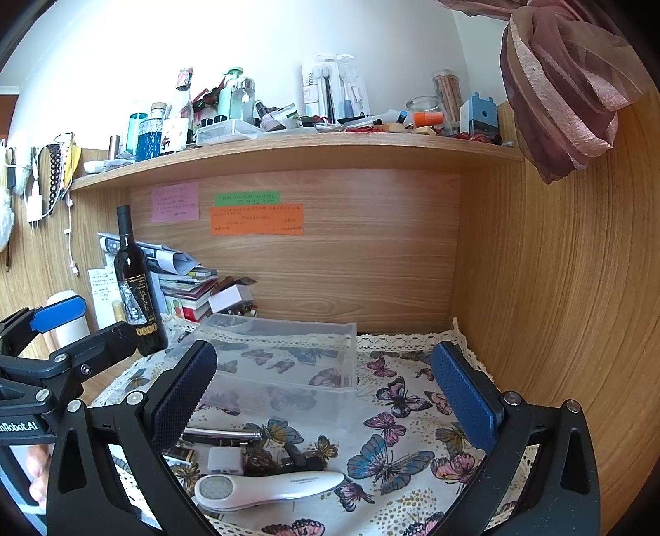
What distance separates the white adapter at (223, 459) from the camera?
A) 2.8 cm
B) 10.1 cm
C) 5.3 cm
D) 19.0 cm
D) 19.0 cm
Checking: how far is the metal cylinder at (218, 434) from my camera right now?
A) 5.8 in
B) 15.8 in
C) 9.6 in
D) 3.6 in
C) 9.6 in
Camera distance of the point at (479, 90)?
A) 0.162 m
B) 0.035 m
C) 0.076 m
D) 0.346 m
D) 0.346 m
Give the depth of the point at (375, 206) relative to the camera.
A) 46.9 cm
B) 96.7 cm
A) 46.9 cm
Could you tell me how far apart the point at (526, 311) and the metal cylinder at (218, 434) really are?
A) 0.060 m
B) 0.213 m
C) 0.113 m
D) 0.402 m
D) 0.402 m
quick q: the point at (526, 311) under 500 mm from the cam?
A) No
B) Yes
B) Yes
